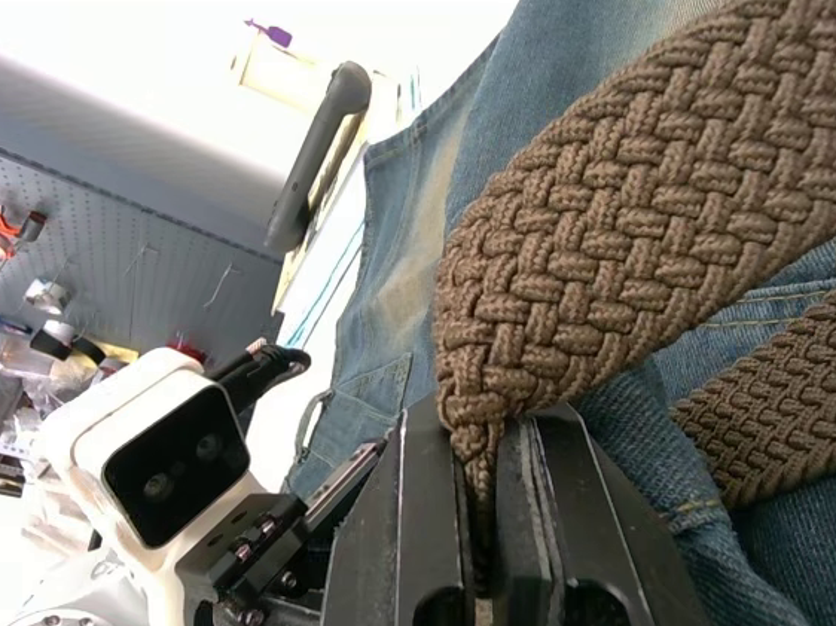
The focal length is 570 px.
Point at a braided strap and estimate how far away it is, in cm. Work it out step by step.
Position in the image: (769, 124)
Endpoints: (572, 105), (733, 299)
Size in pixels = √((733 − 572)² + (299 − 105)²) = 252 px
True size ≈ 3.3 cm
Depth = focal length × true size / size in pixels = 570 × 3.3 / 252 = 7.5 cm
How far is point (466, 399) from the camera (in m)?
0.07
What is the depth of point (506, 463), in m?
0.07
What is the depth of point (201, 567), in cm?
16.6
